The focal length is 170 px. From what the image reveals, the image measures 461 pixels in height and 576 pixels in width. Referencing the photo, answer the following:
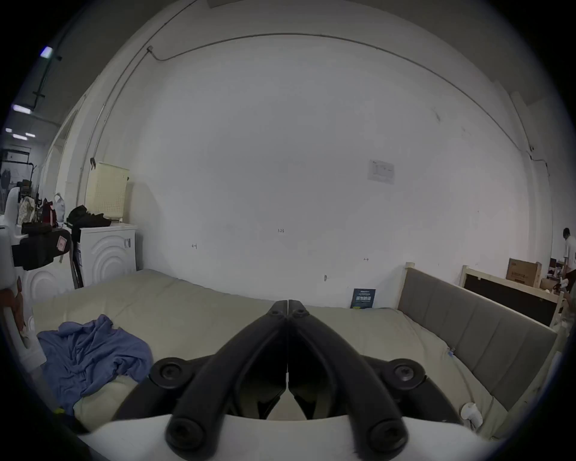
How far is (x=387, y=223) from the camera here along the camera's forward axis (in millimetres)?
1075

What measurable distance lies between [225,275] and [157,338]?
2.352 ft

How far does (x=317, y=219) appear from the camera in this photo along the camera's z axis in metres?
1.11

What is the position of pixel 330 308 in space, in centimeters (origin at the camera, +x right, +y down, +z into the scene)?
(28.8, 52.3, 105.7)

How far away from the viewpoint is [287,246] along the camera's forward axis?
1.13 m

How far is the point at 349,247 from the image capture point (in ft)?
3.61

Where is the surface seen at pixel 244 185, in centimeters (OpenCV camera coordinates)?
(-30.4, -31.9, 113.8)

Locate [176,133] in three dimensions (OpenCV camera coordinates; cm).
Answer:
(-101.6, -88.2, 116.3)

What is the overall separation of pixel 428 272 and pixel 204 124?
221.3 cm

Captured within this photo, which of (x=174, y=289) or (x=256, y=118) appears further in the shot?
(x=256, y=118)

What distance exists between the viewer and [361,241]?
1.09 metres

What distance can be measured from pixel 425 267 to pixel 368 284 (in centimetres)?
52.2

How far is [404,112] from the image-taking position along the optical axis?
3.351ft

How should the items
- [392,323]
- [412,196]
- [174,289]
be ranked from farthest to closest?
[412,196] → [174,289] → [392,323]

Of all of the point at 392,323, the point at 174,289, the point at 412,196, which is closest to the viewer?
the point at 392,323

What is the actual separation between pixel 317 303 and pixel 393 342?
599mm

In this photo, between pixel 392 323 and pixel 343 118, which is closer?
pixel 392 323

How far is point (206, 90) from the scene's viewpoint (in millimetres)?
1132

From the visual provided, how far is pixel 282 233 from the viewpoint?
1129mm

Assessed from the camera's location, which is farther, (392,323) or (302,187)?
(302,187)

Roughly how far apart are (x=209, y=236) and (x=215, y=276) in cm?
29.9

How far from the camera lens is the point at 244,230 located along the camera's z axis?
1.15m

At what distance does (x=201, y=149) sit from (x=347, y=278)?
1485 mm
